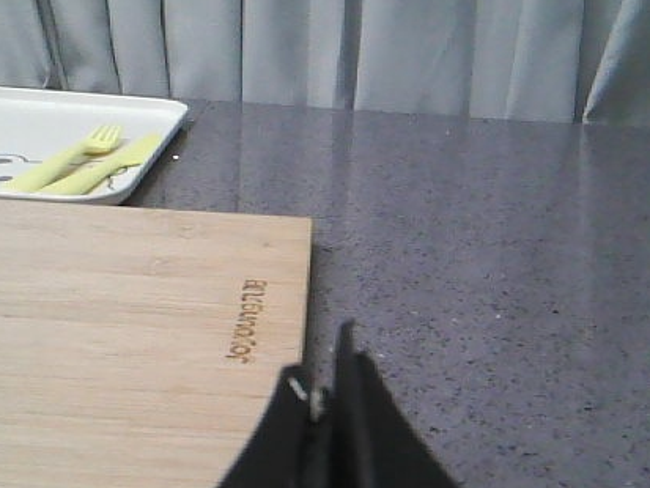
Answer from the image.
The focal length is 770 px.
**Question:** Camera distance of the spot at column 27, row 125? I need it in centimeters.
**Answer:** 62.4

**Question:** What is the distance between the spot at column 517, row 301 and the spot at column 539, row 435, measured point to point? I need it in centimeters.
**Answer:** 11.2

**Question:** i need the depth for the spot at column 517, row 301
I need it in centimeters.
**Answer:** 39.5

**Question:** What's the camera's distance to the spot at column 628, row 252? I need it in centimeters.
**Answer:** 46.7

